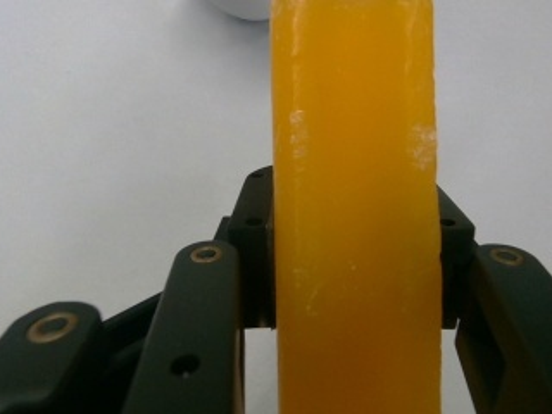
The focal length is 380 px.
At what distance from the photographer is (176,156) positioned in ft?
0.726

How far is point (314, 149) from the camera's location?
0.074 m

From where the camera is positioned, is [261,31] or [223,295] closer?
[223,295]

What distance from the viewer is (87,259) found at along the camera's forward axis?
212mm

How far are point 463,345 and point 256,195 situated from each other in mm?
60

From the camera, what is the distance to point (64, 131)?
0.749 feet

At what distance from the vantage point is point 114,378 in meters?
0.066

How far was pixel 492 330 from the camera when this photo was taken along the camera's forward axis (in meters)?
0.063

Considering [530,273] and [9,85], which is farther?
[9,85]

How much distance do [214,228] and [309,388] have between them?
0.470 feet

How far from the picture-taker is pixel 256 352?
7.66 inches

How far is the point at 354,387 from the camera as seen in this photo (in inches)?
2.92

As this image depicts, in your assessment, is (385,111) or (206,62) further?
(206,62)

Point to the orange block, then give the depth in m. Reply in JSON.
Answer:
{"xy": [356, 214], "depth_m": 0.073}

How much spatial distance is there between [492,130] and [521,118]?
21 millimetres

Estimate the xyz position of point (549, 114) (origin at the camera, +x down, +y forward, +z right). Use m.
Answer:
(-0.056, 0.212, 0.166)

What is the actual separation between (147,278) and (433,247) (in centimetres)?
17.0

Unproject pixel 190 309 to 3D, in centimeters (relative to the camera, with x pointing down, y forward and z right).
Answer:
(1.7, 6.3, -1.4)
